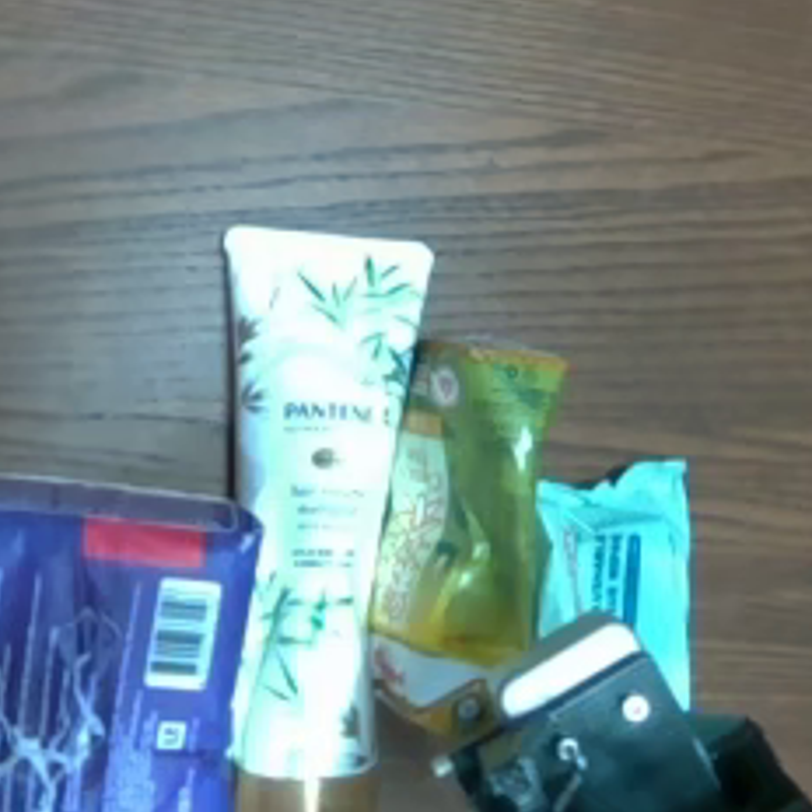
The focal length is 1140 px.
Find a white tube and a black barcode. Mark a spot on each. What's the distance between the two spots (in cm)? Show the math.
White tube: at (327, 288), depth ≈ 41.2 cm
Black barcode: at (187, 610), depth ≈ 35.1 cm
Difference in the image plane ≈ 10.7 cm
Depth difference = 41.2 − 35.1 = 6.1 cm
Total distance = √(difference in the image plane² + depth difference²) = √(10.7² + 6.1²) = 12.3 cm
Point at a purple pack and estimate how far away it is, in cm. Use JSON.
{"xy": [40, 631], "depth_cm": 33.5}
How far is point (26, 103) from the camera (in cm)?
40.1
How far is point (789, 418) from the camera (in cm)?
48.7
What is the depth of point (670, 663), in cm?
43.8
